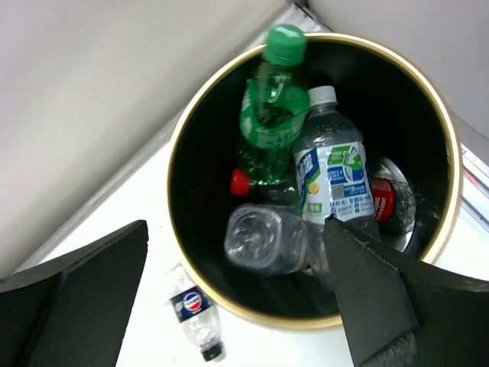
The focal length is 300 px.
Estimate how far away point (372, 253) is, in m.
0.10
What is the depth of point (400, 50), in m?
0.42
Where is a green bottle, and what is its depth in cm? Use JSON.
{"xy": [276, 99], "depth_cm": 24.5}
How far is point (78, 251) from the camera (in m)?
0.10
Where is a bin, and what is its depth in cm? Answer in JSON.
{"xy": [401, 115], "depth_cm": 24.5}
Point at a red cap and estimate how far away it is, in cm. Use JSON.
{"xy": [240, 181], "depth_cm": 33.7}
